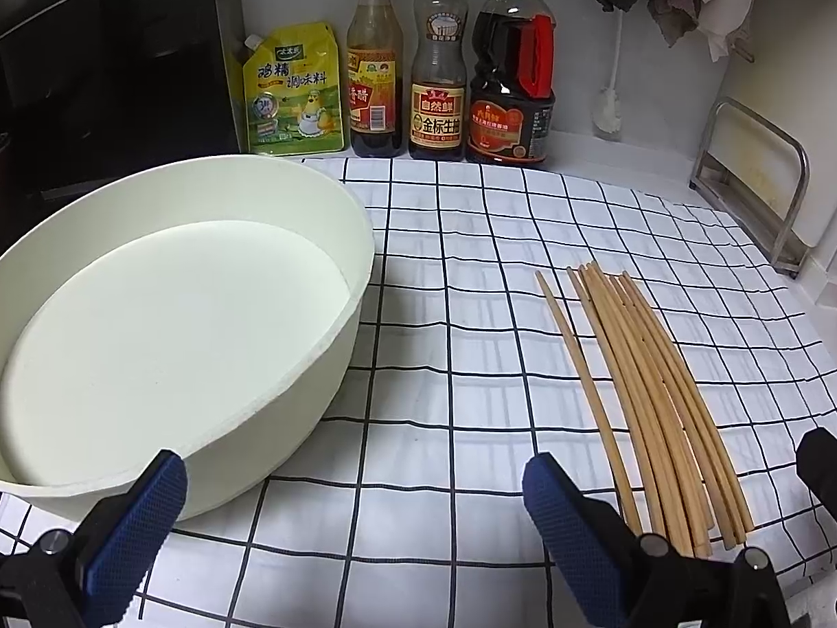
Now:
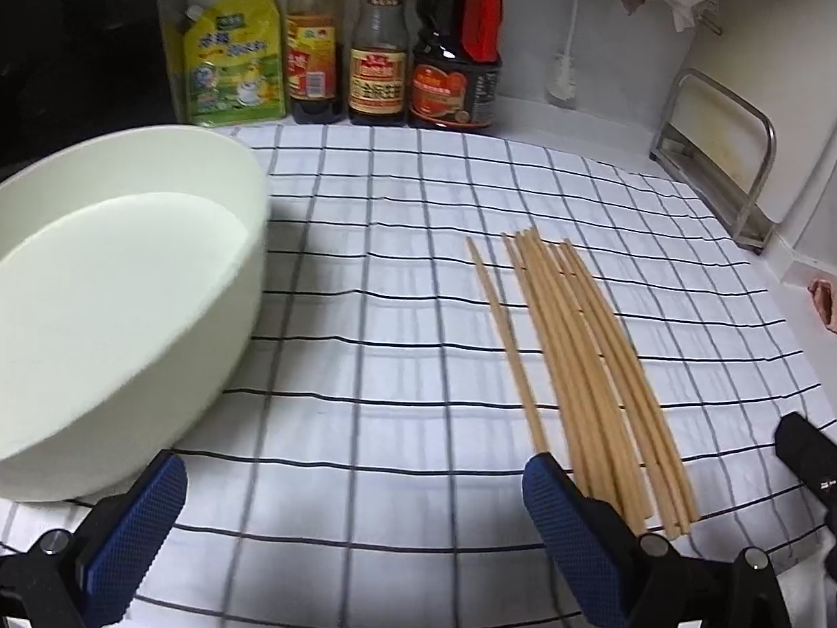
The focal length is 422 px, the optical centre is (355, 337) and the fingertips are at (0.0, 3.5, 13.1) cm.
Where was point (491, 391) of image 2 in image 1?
[570, 416]
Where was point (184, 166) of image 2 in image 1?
[261, 195]
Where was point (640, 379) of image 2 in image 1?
[698, 403]
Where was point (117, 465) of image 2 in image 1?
[220, 494]
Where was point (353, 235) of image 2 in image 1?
[430, 268]
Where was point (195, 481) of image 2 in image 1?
[294, 506]
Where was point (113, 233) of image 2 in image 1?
[191, 259]
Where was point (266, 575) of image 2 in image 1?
[378, 596]
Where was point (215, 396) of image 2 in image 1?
[315, 425]
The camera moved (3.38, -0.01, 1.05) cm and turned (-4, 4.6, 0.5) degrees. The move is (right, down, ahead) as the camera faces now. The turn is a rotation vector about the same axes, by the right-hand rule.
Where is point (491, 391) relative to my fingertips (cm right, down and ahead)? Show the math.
In image 1: (570, 416)
Lens distortion: too large to triangulate
Estimated depth ≈ 22.3 cm
Right of the camera ≈ 7.5 cm
Down from the camera ≈ 3.0 cm
Offset = (right, down, depth) - fingertips = (7.5, 3.0, 22.3) - (0.0, 3.5, 13.1) = (7.5, -0.5, 9.2) cm
Would the fingertips close on that exact spot? no
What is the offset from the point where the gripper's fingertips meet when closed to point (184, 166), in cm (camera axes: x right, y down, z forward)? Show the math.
In image 1: (261, 195)
Lens distortion: too large to triangulate
Estimated depth ≈ 29.0 cm
Right of the camera ≈ -13.3 cm
Down from the camera ≈ -13.3 cm
Offset = (right, down, depth) - fingertips = (-13.3, -13.3, 29.0) - (0.0, 3.5, 13.1) = (-13.3, -16.8, 15.9) cm
Would the fingertips close on that exact spot? no
